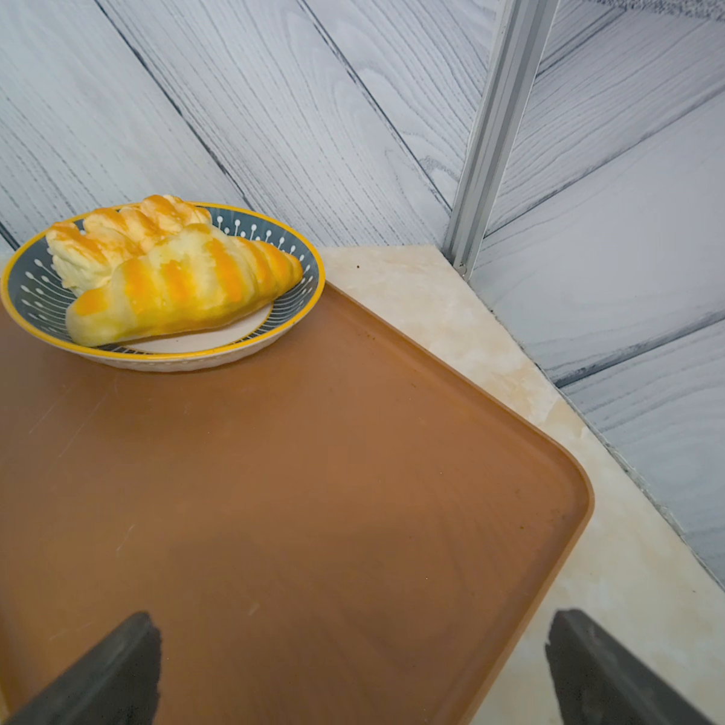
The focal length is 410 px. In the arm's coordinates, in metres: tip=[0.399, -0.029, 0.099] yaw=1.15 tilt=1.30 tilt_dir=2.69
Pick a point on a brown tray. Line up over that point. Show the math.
Brown tray: pixel (336, 519)
Where the gripper would land: (333, 710)
Error right in the picture ≈ -0.004 m
Error up in the picture ≈ 0.074 m
Picture right, in the arm's axes = (cos(yaw), sin(yaw)) = (cos(1.15), sin(1.15)) = (0.408, 0.913)
Picture up, in the arm's axes = (-sin(yaw), cos(yaw)) = (-0.913, 0.408)
Move = error right × picture right + error up × picture up = -0.004 × (0.408, 0.913) + 0.074 × (-0.913, 0.408) = (-0.069, 0.027) m
Goal = tip + move = (0.399, -0.029) + (-0.069, 0.027) = (0.330, -0.002) m
Distance to move = √((-0.069)² + 0.027²) = 0.074 m
Lined up before moving (within 0.02 m)? 0.074 ≥ 0.02, so no
